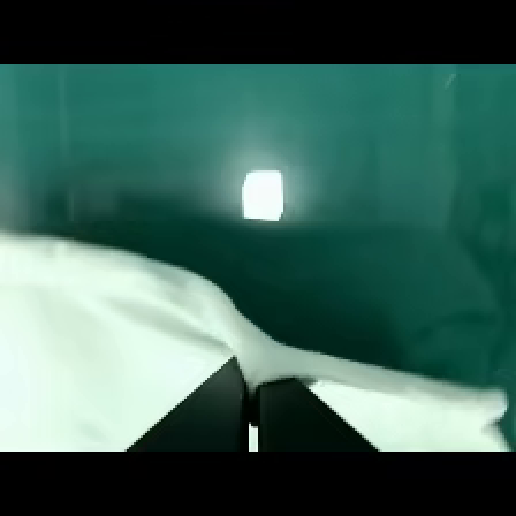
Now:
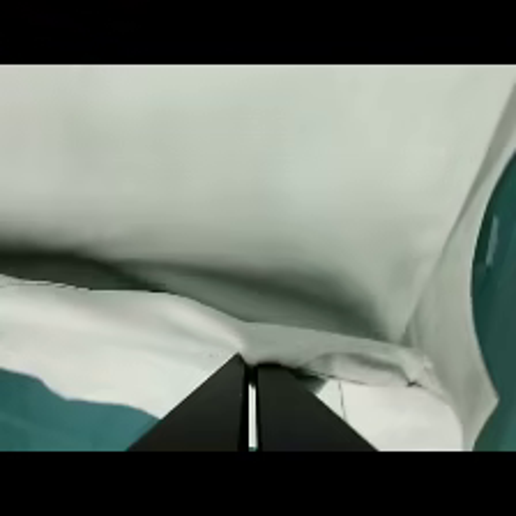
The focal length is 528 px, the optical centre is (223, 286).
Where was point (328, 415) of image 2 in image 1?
on the gripper
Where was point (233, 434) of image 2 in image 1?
on the gripper
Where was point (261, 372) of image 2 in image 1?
on the gripper
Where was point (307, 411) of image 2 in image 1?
on the gripper
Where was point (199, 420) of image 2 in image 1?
on the gripper
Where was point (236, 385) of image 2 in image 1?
on the gripper
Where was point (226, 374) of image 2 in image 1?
on the gripper
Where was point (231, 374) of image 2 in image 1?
on the gripper
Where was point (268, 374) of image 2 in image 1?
on the gripper
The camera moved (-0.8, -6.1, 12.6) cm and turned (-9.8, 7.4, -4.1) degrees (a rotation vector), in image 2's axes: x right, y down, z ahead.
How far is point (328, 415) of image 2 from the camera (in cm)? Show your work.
Match in image 1: it moves with the camera, so can't triangulate
Depth by eye: about 11.8 cm
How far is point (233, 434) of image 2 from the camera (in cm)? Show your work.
Match in image 1: it moves with the camera, so can't triangulate
Depth by eye: about 11.9 cm
